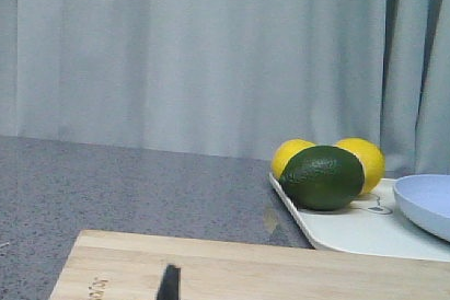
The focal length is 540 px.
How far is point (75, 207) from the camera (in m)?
0.510
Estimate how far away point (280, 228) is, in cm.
50.7
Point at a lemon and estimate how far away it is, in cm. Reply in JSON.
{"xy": [366, 150], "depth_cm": 59.7}
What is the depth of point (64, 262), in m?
0.392
